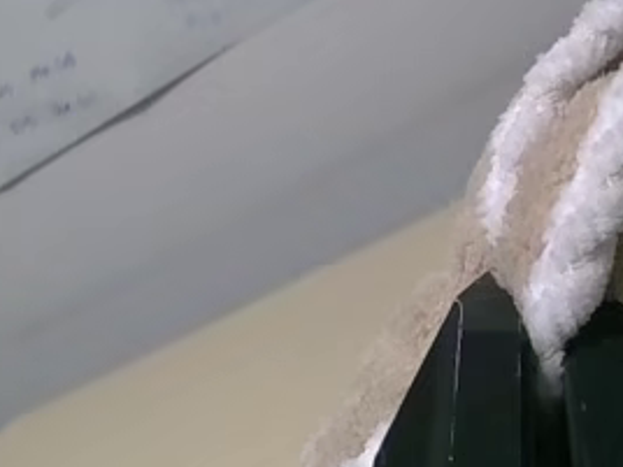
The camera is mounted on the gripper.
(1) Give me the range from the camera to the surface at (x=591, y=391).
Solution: 3.5in.
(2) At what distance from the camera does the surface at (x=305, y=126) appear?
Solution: 41.7in.
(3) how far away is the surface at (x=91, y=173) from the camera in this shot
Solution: 45.2in.
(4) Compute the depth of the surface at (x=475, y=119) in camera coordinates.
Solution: 39.8in.
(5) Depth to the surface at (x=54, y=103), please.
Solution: 44.1in.
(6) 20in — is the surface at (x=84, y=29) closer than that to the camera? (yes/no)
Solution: No.
